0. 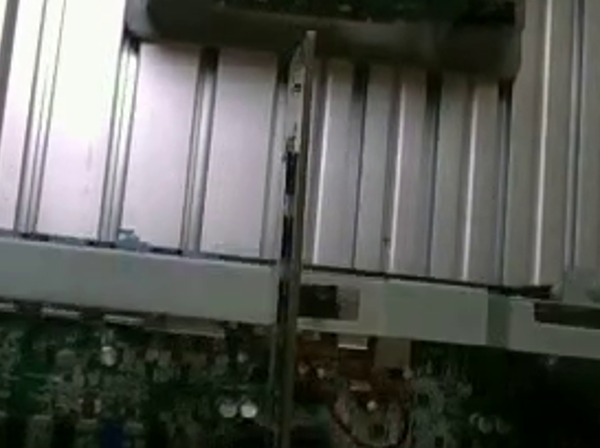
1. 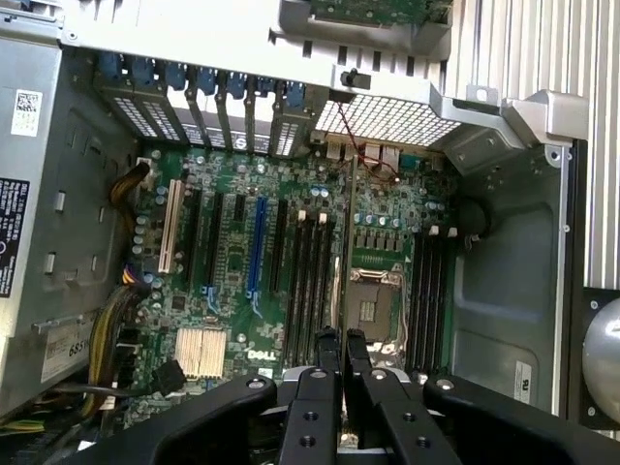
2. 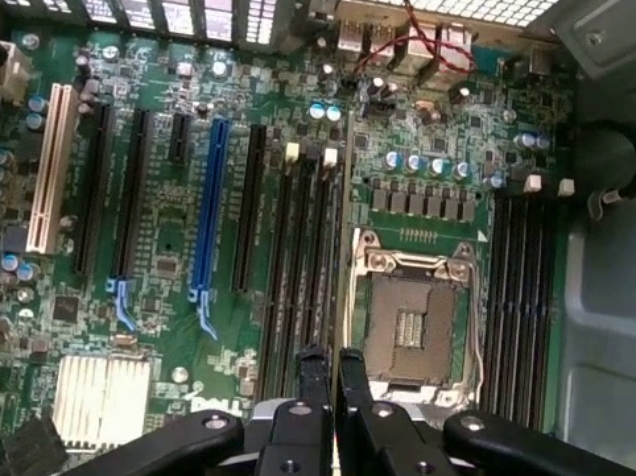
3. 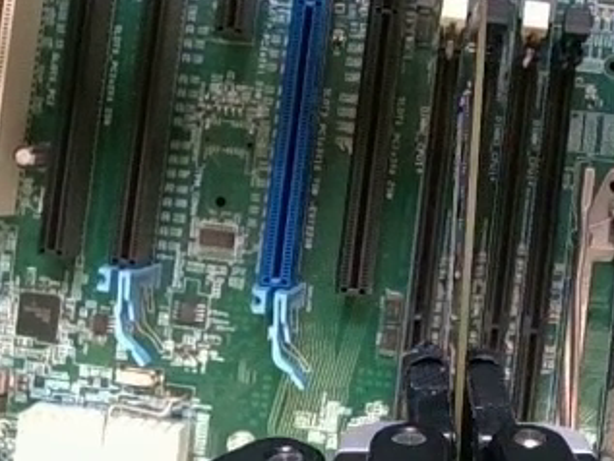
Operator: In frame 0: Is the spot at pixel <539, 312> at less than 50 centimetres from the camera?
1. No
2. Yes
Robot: 2. Yes
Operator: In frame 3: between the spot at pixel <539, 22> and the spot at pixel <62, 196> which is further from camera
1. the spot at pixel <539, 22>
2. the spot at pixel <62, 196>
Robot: 2. the spot at pixel <62, 196>
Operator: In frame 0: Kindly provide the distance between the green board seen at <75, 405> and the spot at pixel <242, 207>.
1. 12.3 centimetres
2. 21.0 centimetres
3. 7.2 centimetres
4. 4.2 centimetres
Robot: 1. 12.3 centimetres
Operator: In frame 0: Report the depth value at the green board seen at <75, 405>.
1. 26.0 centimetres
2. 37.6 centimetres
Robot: 2. 37.6 centimetres
